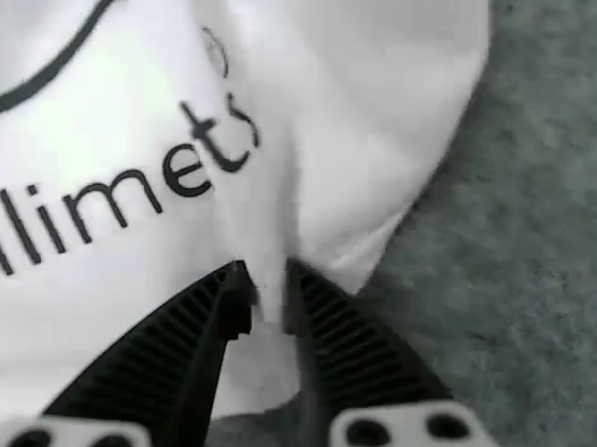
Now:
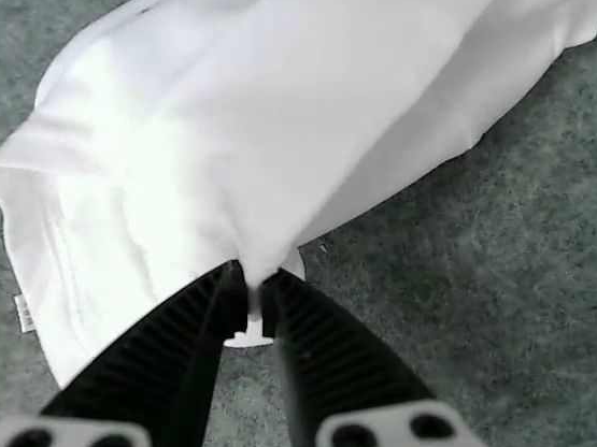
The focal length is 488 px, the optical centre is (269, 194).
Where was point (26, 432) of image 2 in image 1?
on the gripper
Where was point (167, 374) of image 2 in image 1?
on the gripper
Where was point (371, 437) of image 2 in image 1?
on the gripper
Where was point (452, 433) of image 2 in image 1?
on the gripper
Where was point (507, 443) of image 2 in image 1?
out of view
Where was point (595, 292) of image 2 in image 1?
hidden
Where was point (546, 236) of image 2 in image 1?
hidden
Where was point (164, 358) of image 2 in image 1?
on the gripper
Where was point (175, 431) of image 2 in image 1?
on the gripper
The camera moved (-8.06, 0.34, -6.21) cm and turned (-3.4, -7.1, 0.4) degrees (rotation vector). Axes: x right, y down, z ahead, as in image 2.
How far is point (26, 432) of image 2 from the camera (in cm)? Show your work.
In image 1: it moves with the camera, so can't triangulate
Depth by eye ≈ 7.4 cm
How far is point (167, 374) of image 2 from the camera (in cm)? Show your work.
In image 1: it moves with the camera, so can't triangulate
Depth by eye ≈ 9.0 cm
